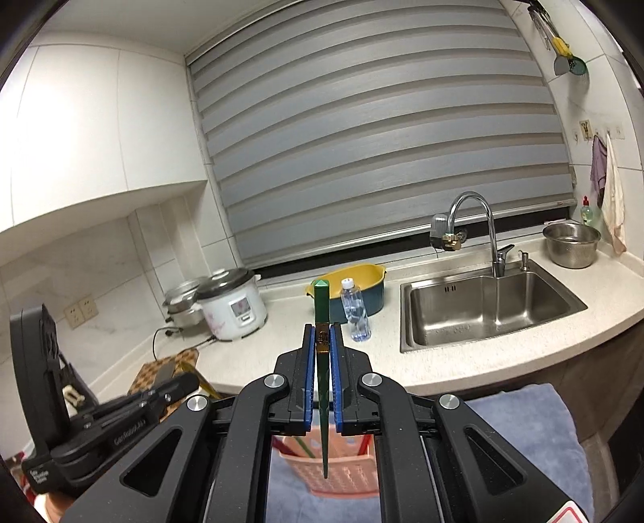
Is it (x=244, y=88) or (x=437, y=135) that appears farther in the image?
(x=244, y=88)

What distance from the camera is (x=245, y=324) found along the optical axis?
2.853 feet

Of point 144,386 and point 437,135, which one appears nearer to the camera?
point 144,386

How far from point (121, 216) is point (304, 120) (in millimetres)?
979

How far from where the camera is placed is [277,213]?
1.087 metres

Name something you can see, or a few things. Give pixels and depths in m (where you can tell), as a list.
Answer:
- basket (350, 471): 0.261 m
- blue mat (531, 423)
- green chopstick (322, 306)

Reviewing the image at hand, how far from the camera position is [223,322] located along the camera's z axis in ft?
2.758

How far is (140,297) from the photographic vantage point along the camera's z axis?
3.278 ft

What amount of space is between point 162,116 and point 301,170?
715 mm

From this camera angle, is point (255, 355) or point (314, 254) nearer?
point (255, 355)

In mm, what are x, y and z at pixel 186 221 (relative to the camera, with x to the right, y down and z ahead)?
(-718, -258, 1148)

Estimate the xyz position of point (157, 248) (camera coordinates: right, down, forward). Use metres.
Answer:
(-0.833, -0.110, 1.049)

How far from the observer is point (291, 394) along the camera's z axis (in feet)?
0.236

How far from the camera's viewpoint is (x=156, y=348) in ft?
3.190

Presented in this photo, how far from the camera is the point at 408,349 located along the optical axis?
57.7 cm

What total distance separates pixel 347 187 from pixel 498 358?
2.669ft

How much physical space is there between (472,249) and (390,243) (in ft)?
1.179

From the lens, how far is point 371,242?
102.4 cm
